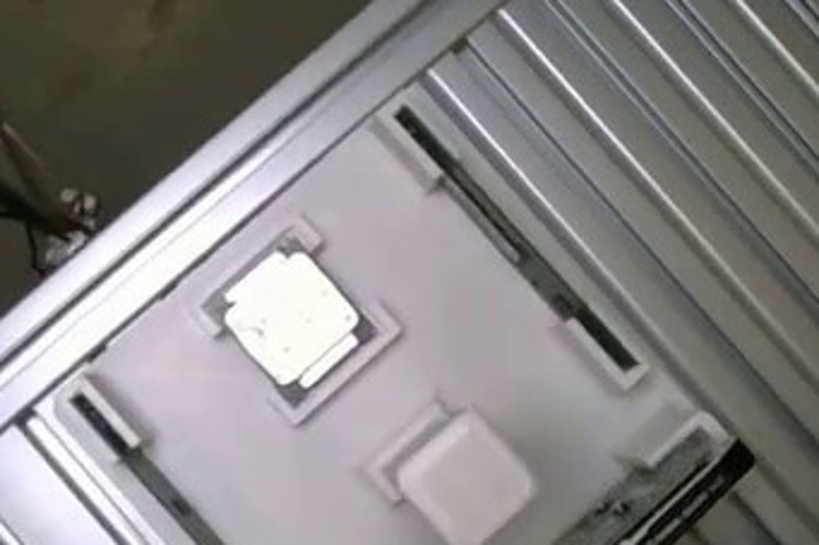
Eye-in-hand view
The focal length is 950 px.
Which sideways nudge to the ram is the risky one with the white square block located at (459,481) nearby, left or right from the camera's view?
right
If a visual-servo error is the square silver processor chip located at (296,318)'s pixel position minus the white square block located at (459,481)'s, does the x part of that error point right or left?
left
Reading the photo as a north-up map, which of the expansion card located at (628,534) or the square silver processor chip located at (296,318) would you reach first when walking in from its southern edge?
the expansion card
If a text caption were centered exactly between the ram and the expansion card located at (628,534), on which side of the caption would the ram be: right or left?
left
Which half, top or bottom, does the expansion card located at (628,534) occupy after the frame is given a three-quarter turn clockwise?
top
